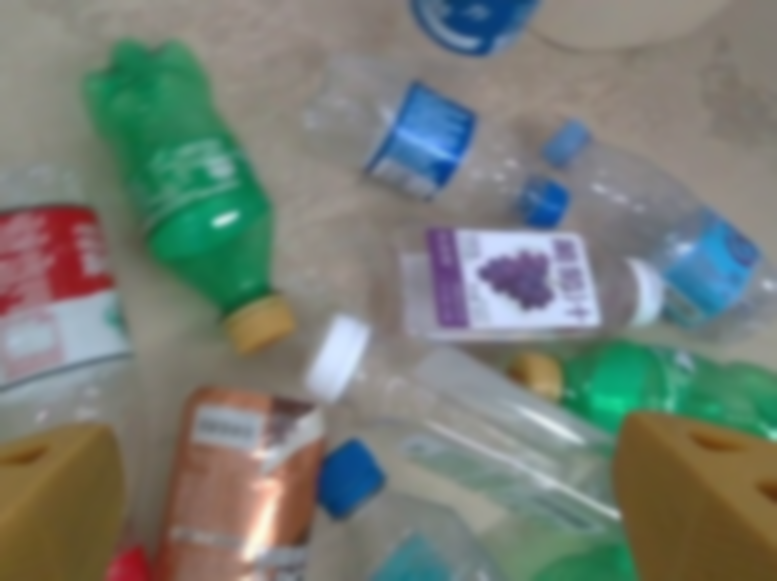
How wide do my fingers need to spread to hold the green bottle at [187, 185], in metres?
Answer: 0.055 metres.
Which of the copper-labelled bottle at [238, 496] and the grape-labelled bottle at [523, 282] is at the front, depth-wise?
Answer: The copper-labelled bottle.
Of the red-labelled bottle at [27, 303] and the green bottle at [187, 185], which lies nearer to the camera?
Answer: The red-labelled bottle.
